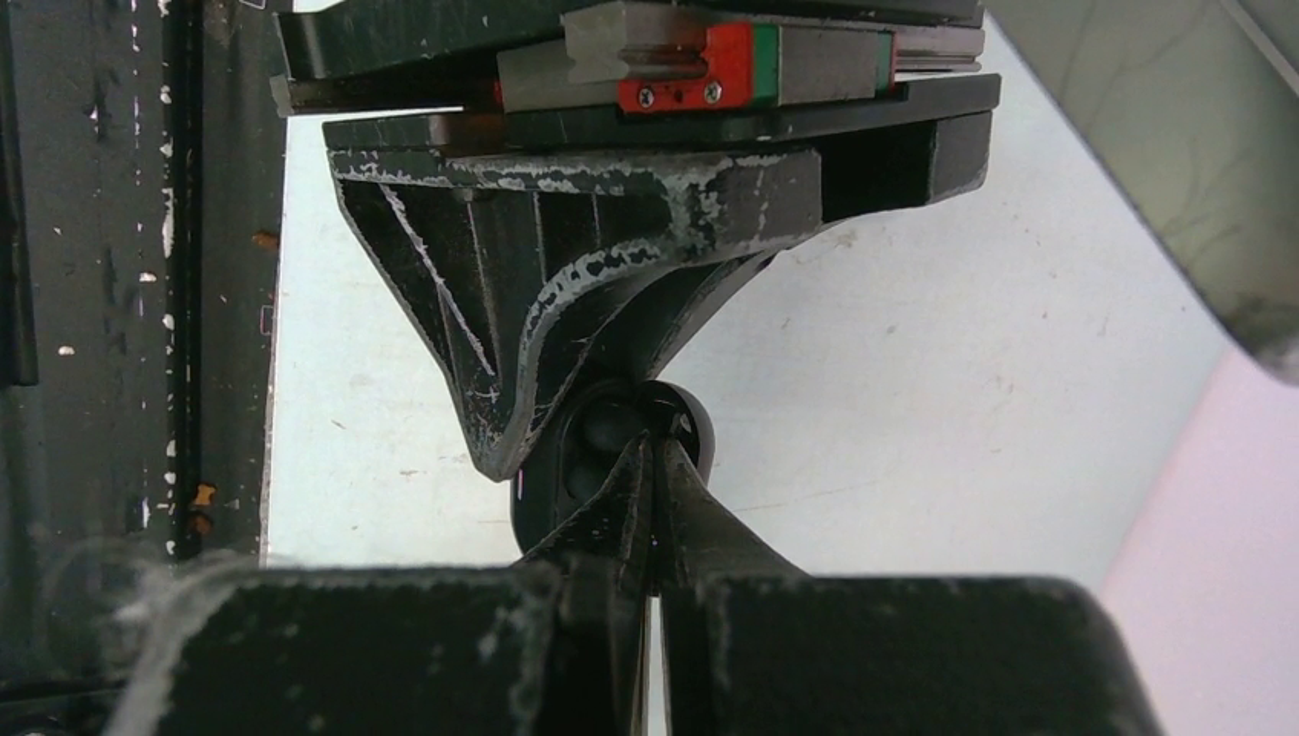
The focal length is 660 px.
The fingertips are 167 mm off the tabletop.
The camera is 286 mm above the tabletop.
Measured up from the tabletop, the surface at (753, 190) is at 225 mm.
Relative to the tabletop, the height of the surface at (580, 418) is 159 mm.
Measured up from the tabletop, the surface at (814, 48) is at 219 mm.
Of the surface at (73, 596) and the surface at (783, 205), the surface at (73, 596) is lower.
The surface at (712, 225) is 226 mm above the tabletop.
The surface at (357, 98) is 152 mm above the tabletop.
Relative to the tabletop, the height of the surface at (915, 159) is 211 mm.
